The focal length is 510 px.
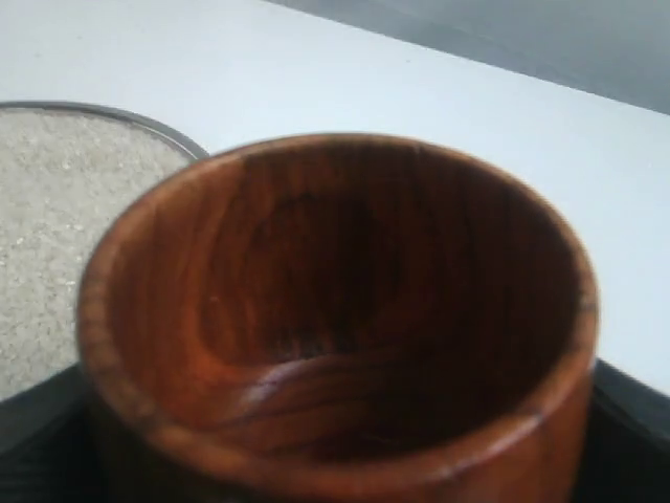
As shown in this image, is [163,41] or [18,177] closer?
[18,177]

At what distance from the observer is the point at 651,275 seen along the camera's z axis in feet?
0.947

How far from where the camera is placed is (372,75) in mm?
421

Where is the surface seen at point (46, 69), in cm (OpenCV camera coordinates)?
(-21.6, -12.1, 39.1)

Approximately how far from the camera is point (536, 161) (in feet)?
1.160

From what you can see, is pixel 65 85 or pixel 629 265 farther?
pixel 65 85

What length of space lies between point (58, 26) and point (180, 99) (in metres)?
0.159

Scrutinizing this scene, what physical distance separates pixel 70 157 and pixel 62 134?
21mm

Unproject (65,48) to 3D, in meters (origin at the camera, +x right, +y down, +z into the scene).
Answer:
(-0.215, -0.146, 0.417)

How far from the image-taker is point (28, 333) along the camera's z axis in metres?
0.206

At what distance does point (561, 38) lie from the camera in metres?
0.526

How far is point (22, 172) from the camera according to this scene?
0.853 feet

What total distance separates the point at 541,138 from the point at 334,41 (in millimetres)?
200

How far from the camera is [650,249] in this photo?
302 millimetres

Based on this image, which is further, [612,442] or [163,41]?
[163,41]

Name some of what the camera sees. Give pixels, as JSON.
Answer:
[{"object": "reddish-brown polished wooden cup", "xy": [335, 313]}]

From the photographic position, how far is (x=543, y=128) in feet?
1.255

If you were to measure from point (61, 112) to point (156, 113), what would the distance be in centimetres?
7.3
